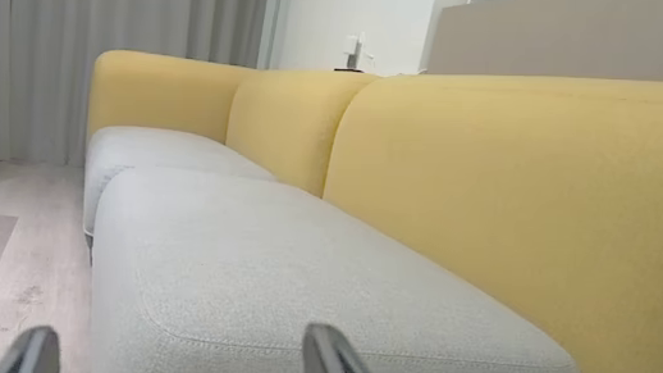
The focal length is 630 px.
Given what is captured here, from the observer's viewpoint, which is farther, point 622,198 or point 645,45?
point 645,45

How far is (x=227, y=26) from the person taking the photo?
11.947 ft

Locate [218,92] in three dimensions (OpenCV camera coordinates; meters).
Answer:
(-0.491, -0.406, 2.801)

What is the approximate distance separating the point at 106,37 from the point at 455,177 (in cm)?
271.1

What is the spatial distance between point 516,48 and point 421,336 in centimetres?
111.5

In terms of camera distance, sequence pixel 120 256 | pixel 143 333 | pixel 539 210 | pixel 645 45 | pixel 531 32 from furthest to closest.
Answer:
pixel 531 32 > pixel 645 45 > pixel 539 210 > pixel 120 256 > pixel 143 333

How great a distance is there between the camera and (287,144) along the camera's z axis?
2042 millimetres

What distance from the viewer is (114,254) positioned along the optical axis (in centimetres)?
93.6

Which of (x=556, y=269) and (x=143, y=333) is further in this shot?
(x=556, y=269)

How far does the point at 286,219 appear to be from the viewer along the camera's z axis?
3.898 feet

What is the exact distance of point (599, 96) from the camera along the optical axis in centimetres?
101.9

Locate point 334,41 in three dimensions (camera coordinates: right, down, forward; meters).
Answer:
(-0.002, -0.567, 2.710)

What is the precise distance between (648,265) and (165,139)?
5.945ft

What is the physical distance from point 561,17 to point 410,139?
44.3 cm

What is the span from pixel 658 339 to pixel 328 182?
1.04 metres

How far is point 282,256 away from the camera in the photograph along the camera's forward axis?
34.54 inches

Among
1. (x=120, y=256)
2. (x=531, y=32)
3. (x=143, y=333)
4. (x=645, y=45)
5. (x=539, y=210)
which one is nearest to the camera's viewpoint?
(x=143, y=333)

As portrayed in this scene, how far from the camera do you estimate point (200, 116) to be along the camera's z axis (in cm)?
279.0

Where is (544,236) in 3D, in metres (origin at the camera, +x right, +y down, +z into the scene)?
(0.299, 0.077, 0.995)

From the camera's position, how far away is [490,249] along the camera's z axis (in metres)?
1.09

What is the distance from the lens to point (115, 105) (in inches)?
105.65

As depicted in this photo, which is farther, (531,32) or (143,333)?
(531,32)

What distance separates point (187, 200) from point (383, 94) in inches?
23.98
